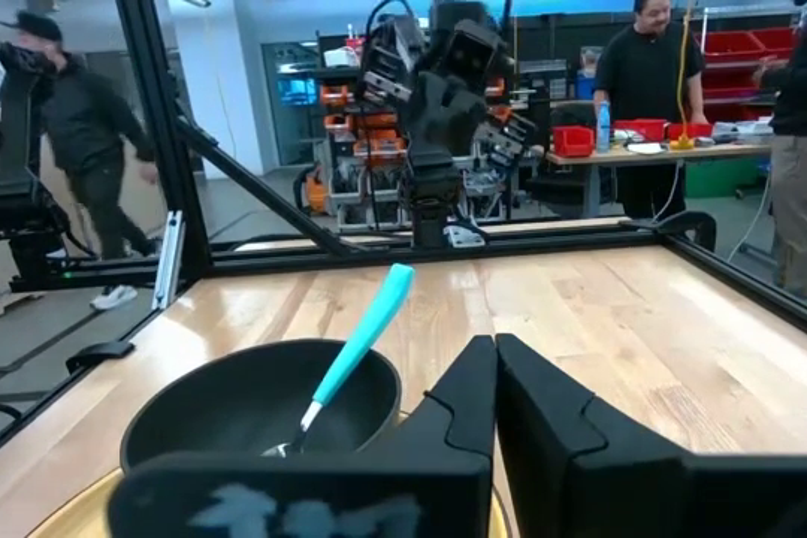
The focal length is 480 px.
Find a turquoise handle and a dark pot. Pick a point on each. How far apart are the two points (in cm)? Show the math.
Turquoise handle: pixel (390, 298), depth ≈ 32.8 cm
Dark pot: pixel (227, 410), depth ≈ 31.7 cm
Difference in the image plane ≈ 13.0 cm
Depth difference = 32.8 - 31.7 = 1.1 cm
Distance = sqrt(difference in the image plane^2 + depth difference^2) = sqrt(13.0^2 + 1.1^2) = 13.0 cm
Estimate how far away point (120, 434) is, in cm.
39.0
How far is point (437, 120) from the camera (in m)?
0.44
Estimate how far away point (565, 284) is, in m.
0.64
